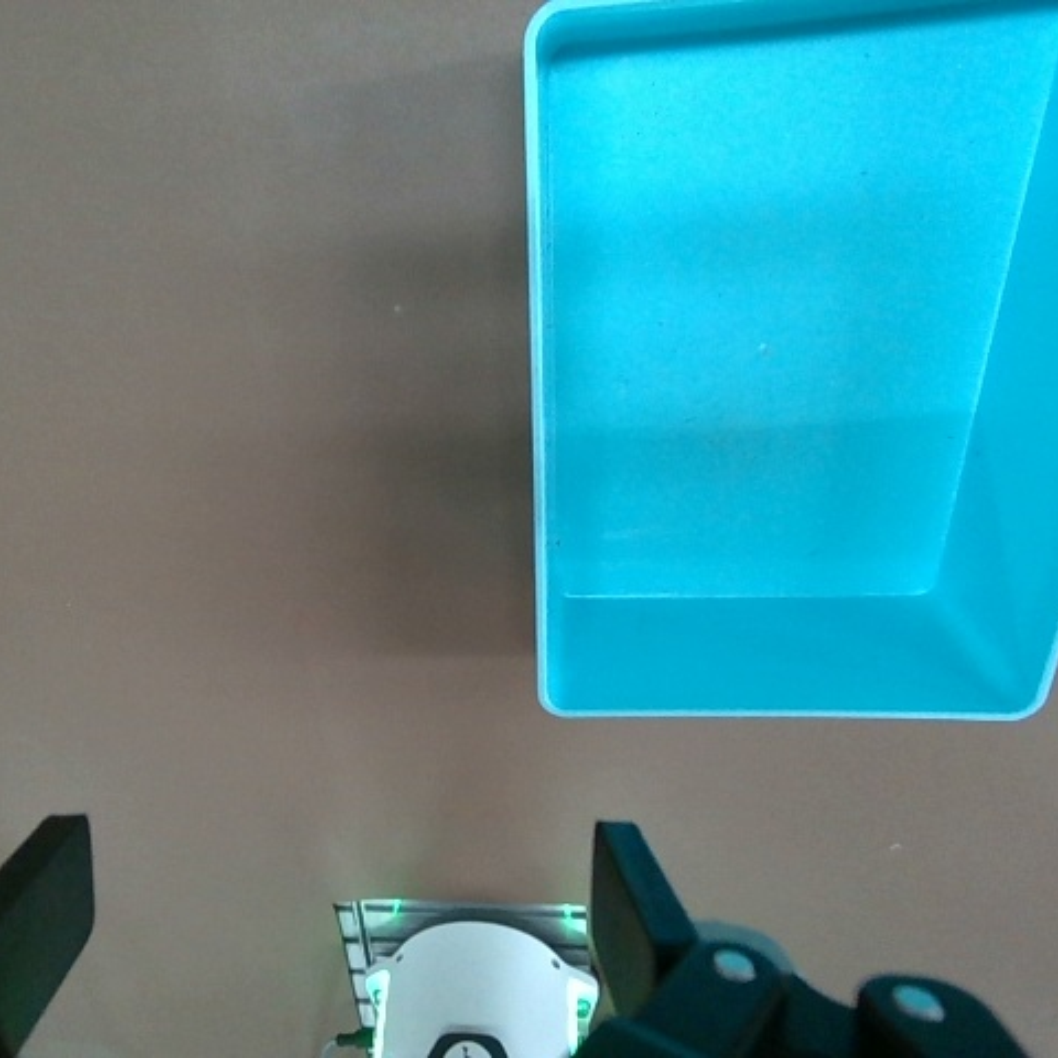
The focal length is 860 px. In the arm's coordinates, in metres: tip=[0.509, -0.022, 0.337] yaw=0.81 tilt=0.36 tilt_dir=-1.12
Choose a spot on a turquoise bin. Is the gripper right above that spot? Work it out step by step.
Turquoise bin: at (821, 219)
Where the gripper would land: (459, 373)
Offset right in the image ≈ 0.174 m
Offset up in the image ≈ 0.081 m
Image right, in the arm's axes = (cos(yaw), sin(yaw)) = (cos(0.81), sin(0.81)) = (0.689, 0.724)
Image up, in the arm's axes = (-sin(yaw), cos(yaw)) = (-0.724, 0.689)
Move = offset right × image right + offset up × image up = 0.174 × (0.689, 0.724) + 0.081 × (-0.724, 0.689) = (0.061, 0.182) m
Target = tip + move = (0.509, -0.022) + (0.061, 0.182) = (0.570, 0.160) m
Distance to move = √(0.061² + 0.182²) = 0.192 m
Lined up (within 0.02 m)? 0.192 ≥ 0.02, so no
